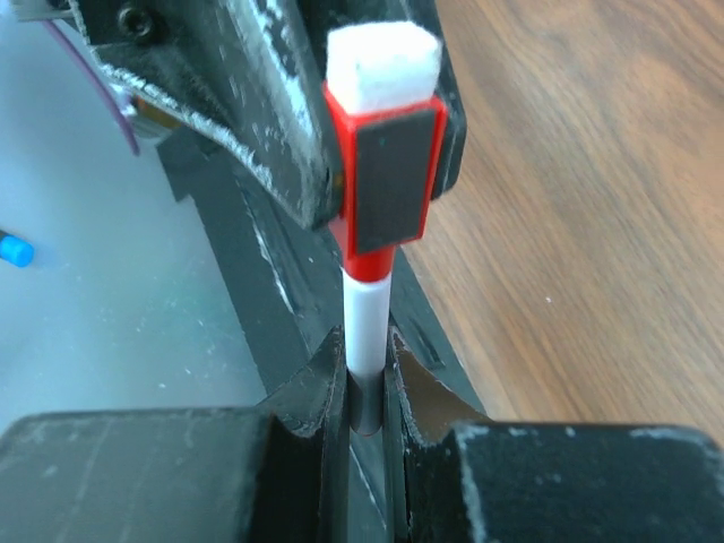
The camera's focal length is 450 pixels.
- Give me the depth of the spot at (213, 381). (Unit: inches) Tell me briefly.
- Along the camera's viewing axis, the spot at (213, 381) is 14.7in out.
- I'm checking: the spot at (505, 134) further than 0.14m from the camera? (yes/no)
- Yes
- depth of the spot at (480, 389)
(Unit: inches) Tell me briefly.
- In camera coordinates, the spot at (480, 389) has a depth of 11.6in.
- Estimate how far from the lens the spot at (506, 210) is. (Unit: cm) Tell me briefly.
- Seen from the camera, the spot at (506, 210) lies at a depth of 29.7cm.
